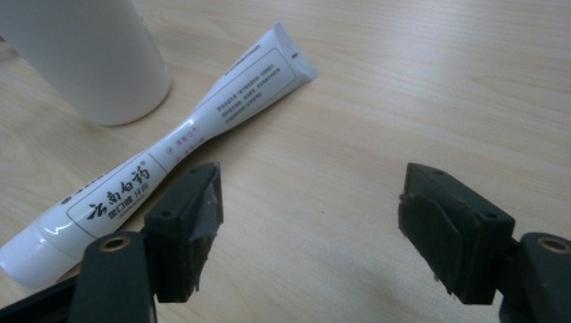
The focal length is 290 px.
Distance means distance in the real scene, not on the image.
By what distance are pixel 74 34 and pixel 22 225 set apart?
0.367ft

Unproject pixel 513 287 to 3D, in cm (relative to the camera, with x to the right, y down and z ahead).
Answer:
(5.0, 2.7, 6.3)

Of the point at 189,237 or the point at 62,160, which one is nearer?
the point at 189,237

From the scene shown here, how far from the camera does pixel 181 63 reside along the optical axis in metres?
0.244

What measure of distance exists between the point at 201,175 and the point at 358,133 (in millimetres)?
114

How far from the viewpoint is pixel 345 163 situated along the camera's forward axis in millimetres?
166

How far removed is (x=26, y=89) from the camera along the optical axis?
0.250m

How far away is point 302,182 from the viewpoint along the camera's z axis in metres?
0.162

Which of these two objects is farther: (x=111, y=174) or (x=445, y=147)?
(x=445, y=147)

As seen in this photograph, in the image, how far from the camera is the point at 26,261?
126 mm

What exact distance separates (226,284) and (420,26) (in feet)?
0.778

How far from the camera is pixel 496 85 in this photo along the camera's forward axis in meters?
0.186

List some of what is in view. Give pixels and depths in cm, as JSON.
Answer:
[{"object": "tube", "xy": [167, 151], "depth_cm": 15.0}, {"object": "cup", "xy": [86, 57], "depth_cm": 16.4}]

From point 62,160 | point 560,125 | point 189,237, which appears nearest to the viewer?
point 189,237

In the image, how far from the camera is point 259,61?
0.182 metres

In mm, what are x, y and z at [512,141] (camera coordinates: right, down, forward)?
(126, -11, 161)

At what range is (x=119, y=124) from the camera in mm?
203

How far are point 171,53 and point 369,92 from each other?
17.3 centimetres
